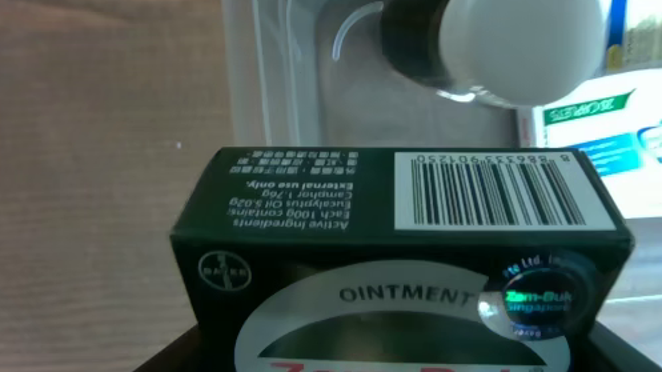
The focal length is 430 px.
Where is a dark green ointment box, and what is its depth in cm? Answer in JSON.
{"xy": [398, 271], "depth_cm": 6.4}
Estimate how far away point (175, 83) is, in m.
0.188
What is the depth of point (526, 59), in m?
0.079
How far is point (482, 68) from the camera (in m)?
0.079
